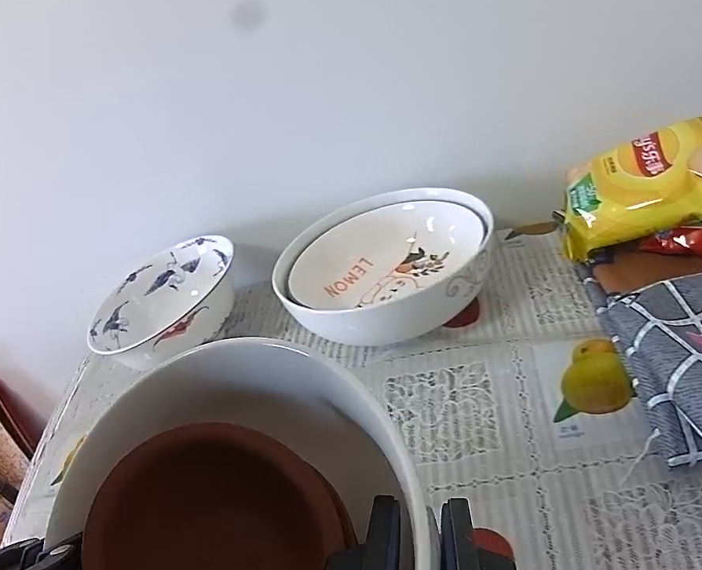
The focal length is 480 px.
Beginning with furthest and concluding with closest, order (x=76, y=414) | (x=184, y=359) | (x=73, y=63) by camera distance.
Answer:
1. (x=76, y=414)
2. (x=73, y=63)
3. (x=184, y=359)

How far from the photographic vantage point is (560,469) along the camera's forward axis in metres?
0.261

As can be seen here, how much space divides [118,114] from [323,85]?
232 millimetres

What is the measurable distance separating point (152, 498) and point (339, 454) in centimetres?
5.4

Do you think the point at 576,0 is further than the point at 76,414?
No

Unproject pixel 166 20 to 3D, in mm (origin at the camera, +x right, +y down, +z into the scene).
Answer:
(-197, -283, 426)

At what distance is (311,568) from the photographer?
10.4 centimetres

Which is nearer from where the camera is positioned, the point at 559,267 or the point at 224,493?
the point at 224,493

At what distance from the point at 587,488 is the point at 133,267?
564 millimetres

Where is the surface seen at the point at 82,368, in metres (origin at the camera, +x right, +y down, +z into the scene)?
(-0.370, 0.093, 0.583)

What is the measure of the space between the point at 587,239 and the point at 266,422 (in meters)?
0.343

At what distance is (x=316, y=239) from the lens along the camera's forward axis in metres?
0.492

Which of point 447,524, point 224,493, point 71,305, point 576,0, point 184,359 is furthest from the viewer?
point 71,305

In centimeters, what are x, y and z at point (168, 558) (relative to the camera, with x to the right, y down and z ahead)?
(-5.2, 7.0, 10.9)

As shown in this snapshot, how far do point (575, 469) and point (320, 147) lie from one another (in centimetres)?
39.2

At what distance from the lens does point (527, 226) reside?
0.498 m

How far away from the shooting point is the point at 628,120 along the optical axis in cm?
44.3

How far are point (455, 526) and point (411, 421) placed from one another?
0.830ft

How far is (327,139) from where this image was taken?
1.623 feet

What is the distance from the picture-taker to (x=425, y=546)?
3.03 inches

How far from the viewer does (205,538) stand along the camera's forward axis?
11.4cm

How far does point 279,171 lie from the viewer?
20.30 inches

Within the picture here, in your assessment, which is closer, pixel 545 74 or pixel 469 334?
pixel 469 334
